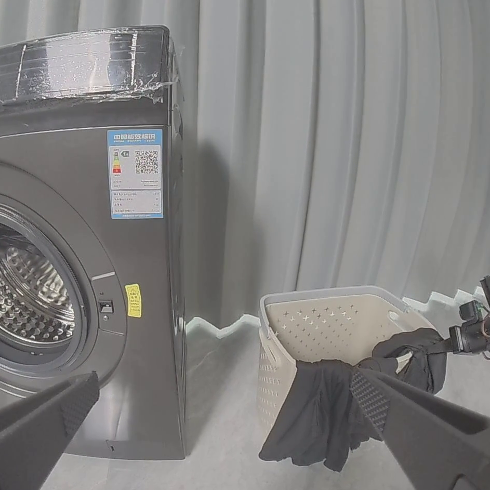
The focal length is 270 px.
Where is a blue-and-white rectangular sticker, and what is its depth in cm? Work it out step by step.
Location: (136, 172)
Edges: (135, 129), (136, 219)
Span in pixels = √((136 − 135)² + (219 − 129)²) = 90 px
Physical span ≈ 11.1 cm
Distance = focal length × physical span ÷ span in pixels = 270 × 11.1 ÷ 90 = 33.3 cm
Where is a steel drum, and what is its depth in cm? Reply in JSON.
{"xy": [18, 287], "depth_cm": 59.3}
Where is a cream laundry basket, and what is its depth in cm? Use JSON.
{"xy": [318, 325], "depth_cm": 70.5}
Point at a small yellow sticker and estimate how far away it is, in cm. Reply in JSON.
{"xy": [133, 300], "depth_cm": 37.2}
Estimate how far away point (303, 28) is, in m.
0.72
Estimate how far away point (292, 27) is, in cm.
73.1
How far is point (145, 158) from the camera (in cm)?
31.2
